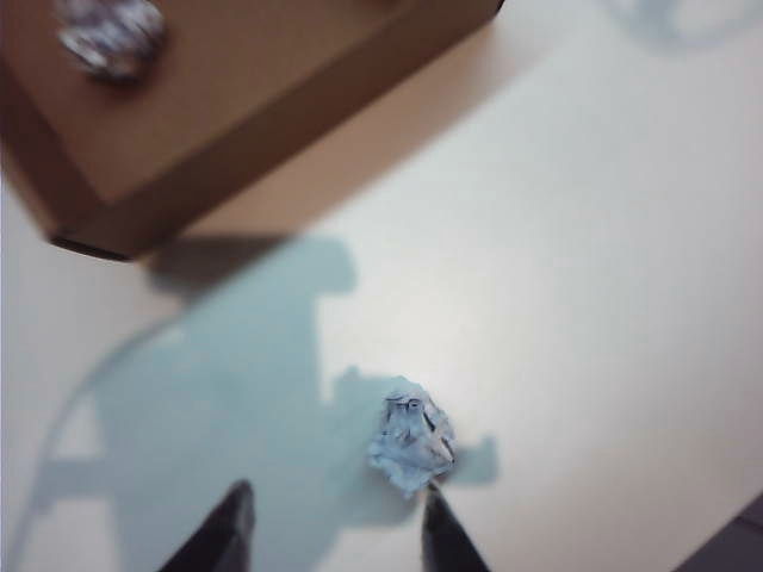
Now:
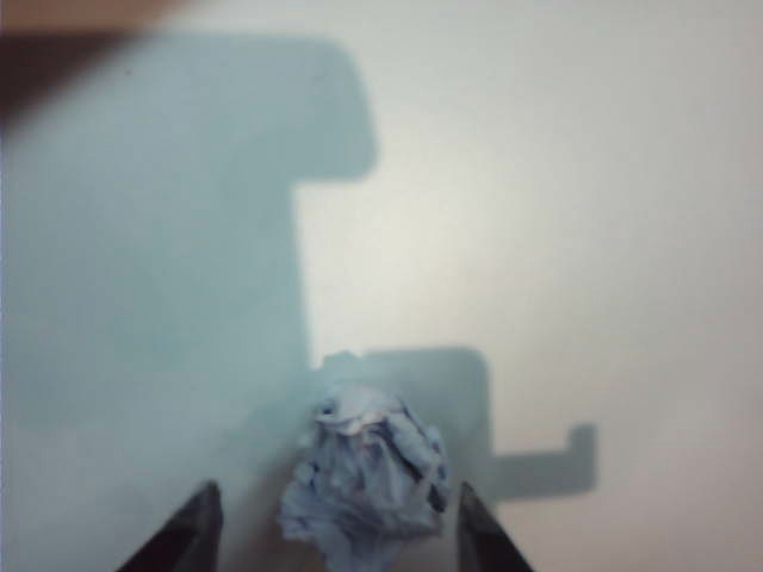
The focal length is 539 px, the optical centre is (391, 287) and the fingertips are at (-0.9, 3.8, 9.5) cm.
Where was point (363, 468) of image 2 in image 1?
[409, 422]
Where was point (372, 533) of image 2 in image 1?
[414, 466]
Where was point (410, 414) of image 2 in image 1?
[432, 400]
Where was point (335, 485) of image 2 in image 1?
[396, 436]
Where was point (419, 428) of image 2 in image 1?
[436, 407]
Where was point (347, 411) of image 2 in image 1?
[402, 392]
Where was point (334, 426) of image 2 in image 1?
[395, 400]
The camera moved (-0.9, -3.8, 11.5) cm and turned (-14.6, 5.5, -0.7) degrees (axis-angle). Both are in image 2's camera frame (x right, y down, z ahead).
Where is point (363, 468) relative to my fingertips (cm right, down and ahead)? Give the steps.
Same point in image 1: (409, 422)
Lens distortion: small
Without the rotation = (409, 422) rotated by (14.6, -5.5, 0.7) degrees = (356, 282)
Disparity in y = 282 − 468 = -186 px
Pixels from centre = 282 − 287 = -5 px
Depth = (focal length × move down − pixels from centre × move ahead) / disparity = (539 × (-3.8) − (-5) × 11.5) / (-186) = (-2048.2 − (-57.5)) / (-186) = -1990.7 / (-186) = 10.7 cm
Right of the camera = (x − centre x) × depth / focal length = (363 − 391) × 10.7 / 539 = -0.6 cm
Down from the camera = (y − centre y) × depth / focal length = (468 − 287) × 10.7 / 539 = 3.6 cm
Offset = (right, down, depth) − fingertips = (-0.6, 3.6, 10.7) − (-0.9, 3.8, 9.5) = (0.3, -0.2, 1.2) cm
Would the fingertips close on that exact spot? maybe
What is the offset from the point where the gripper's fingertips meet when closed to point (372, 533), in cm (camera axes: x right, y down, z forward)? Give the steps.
Same point in image 1: (414, 466)
Lens distortion: small
Without the rotation = (414, 466) rotated by (14.6, -5.5, 0.7) degrees = (361, 322)
Disparity in y = 322 − 533 = -211 px
Pixels from centre = 322 − 287 = 35 px
Depth = (focal length × move down − pixels from centre × move ahead) / disparity = (539 × (-3.8) − 35 × 11.5) / (-211) = (-2048.2 − 402.5) / (-211) = -2450.7 / (-211) = 11.6 cm
Right of the camera = (x − centre x) × depth / focal length = (372 − 391) × 11.6 / 539 = -0.4 cm
Down from the camera = (y − centre y) × depth / focal length = (533 − 287) × 11.6 / 539 = 5.3 cm
Offset = (right, down, depth) − fingertips = (-0.4, 5.3, 11.6) − (-0.9, 3.8, 9.5) = (0.5, 1.5, 2.1) cm
Would the fingertips close on that exact spot? no
